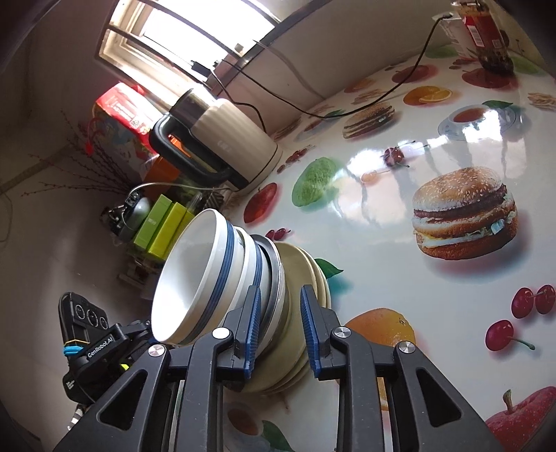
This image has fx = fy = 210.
Input: Is pixel (313,90) in front of pixel (151,77), as seen from the camera?
A) Yes
B) No
Output: A)
Input: How much distance separates the camera from pixel (155,213)?
A) 0.720 metres
B) 0.486 metres
C) 1.069 metres
Output: B)
Input: what depth is pixel (251,79) at
A) 0.272 metres
B) 0.443 metres
Output: B)
Input: From where this photo was taken, how far away is pixel (267,331)?
A) 0.130 metres
B) 0.077 metres
Output: A)
Input: What is the true 3D distance from pixel (155,213) to pixel (251,79)?
A) 0.748 metres
B) 0.430 metres
C) 2.260 metres
D) 1.300 metres
Output: B)
Input: If I'm looking through this camera, how far away is pixel (112,196)?
A) 0.811 metres
B) 1.161 metres
Output: A)
Input: How far is pixel (122,273) from me, looking through this camera?
A) 0.855 metres
B) 1.810 metres
C) 0.191 metres
D) 0.404 metres
Output: A)
